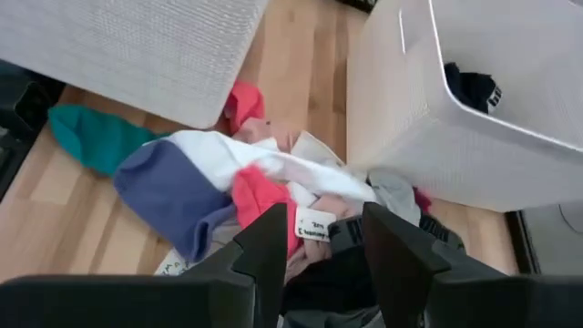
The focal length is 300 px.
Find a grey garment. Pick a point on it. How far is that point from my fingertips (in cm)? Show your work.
Where the fingertips would meet: at (323, 215), depth ≈ 10.9 cm
Grey garment: at (393, 189), depth ≈ 36.0 cm
Forward = object depth − fingertip depth = 36.0 − 10.9 = 25.1 cm
Right of the fingertips ≈ 11.0 cm
Down from the fingertips ≈ 1.2 cm
Total distance = √(forward² + right² + down²) = √(25.1² + 11.0² + 1.2²) = 27.4 cm
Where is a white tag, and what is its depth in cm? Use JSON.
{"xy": [314, 220], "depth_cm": 33.3}
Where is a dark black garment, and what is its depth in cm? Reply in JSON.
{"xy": [332, 288], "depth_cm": 26.9}
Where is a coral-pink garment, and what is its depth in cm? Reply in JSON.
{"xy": [258, 192], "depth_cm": 32.8}
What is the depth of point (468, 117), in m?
0.27
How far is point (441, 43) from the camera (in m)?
0.52
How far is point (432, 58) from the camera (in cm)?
28.7
